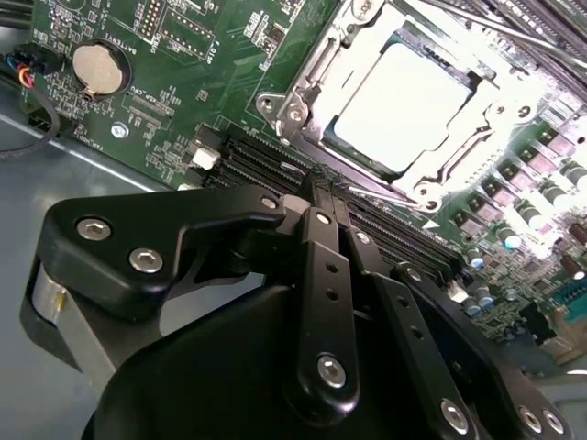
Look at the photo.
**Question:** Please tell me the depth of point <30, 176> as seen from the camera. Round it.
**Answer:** About 15 centimetres from the camera.

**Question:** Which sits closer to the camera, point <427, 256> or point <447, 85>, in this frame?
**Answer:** Point <447, 85>, it seems.

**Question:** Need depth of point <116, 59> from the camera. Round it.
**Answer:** Point <116, 59> sits about 14 centimetres away.

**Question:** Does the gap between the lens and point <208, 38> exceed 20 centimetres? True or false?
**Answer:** False

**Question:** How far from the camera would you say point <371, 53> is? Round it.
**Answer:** 14 centimetres.

